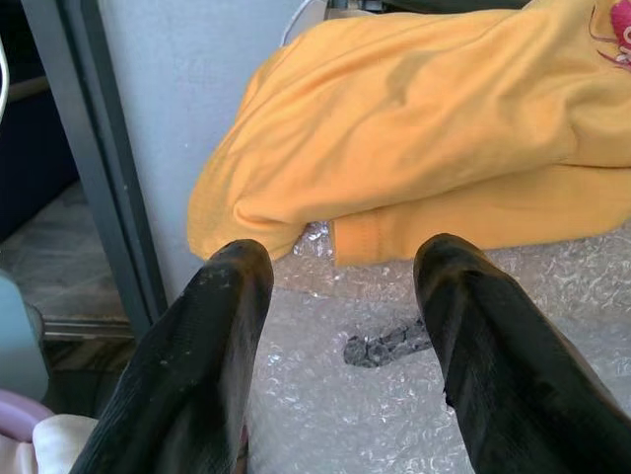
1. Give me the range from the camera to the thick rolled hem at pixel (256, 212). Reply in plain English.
Its depth is about 17.9 cm.
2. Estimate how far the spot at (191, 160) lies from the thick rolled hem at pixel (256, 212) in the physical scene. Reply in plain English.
roughly 62.4 cm
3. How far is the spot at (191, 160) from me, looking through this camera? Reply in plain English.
Depth: 75.2 cm.
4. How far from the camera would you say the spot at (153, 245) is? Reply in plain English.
About 84.6 cm.
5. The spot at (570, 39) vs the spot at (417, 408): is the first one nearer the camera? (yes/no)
Yes.
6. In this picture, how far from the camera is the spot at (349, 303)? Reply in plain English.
Roughly 18.5 cm.
